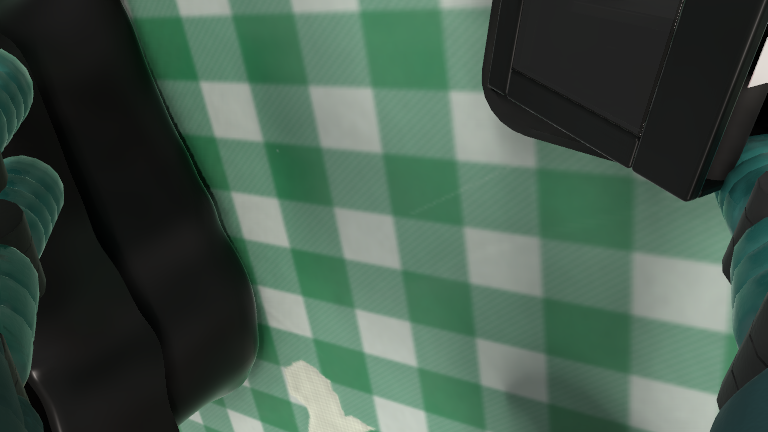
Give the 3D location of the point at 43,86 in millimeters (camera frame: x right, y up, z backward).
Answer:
(-144, 55, -271)

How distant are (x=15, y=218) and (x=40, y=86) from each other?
18.9cm

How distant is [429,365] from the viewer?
307 millimetres

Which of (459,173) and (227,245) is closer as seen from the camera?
(459,173)

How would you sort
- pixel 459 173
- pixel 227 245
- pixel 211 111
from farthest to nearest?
pixel 227 245 > pixel 211 111 > pixel 459 173

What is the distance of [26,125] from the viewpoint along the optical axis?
0.259m

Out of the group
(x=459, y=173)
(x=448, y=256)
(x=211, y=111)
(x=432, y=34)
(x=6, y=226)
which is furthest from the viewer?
(x=211, y=111)

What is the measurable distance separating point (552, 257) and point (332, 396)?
174 millimetres

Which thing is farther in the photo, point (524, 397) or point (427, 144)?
point (524, 397)

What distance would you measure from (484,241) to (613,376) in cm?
7.4

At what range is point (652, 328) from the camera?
0.772 feet

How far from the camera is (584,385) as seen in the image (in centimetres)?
26.4

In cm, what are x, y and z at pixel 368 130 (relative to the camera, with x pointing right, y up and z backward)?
(-0.6, 3.5, -25.9)

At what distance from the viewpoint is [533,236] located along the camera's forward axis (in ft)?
0.796

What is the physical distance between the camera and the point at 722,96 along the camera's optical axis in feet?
0.355

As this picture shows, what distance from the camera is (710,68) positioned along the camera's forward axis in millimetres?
109

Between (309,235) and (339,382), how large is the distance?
0.094 meters

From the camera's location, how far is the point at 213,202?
33.3 centimetres

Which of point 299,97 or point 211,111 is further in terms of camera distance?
point 211,111

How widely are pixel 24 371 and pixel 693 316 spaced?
0.208 metres

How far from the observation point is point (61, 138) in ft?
0.910

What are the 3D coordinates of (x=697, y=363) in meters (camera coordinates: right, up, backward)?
(0.114, -0.054, -0.233)

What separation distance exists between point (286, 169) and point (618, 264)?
14.9cm
